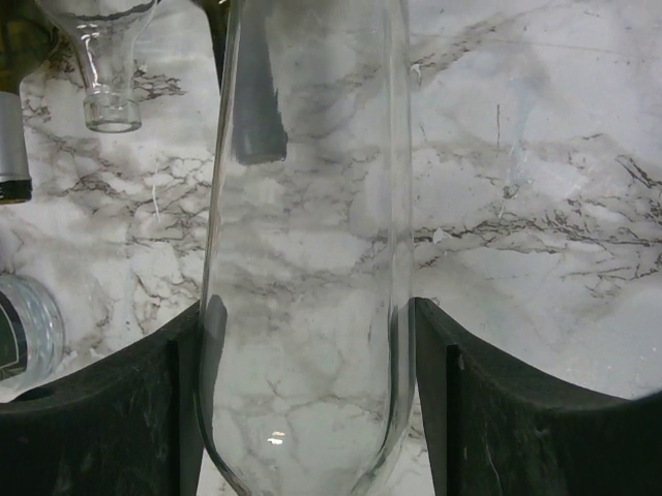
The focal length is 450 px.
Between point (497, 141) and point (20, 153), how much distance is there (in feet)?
0.95

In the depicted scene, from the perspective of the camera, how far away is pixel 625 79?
0.686 feet

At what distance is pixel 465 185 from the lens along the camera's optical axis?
23.9cm

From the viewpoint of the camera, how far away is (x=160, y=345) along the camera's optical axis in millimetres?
101

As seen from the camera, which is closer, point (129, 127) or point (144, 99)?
point (129, 127)

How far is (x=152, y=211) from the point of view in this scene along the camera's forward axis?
313 millimetres

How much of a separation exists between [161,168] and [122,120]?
0.170 ft

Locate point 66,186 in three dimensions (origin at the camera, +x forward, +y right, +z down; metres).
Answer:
(0.339, -0.200, -0.047)

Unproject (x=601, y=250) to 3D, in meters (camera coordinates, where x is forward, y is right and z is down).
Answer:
(0.220, 0.134, 0.001)

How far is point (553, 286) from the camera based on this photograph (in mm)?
229

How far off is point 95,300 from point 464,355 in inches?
12.72

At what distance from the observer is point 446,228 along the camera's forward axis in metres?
0.24

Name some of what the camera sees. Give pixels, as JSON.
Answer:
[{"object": "clear glass wine bottle", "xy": [307, 206]}]

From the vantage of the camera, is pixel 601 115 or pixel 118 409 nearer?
pixel 118 409

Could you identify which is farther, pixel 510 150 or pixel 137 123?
pixel 137 123

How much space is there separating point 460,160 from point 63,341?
327 mm

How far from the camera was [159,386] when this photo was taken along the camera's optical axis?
0.304 ft

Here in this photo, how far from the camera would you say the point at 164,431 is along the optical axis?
0.10 metres
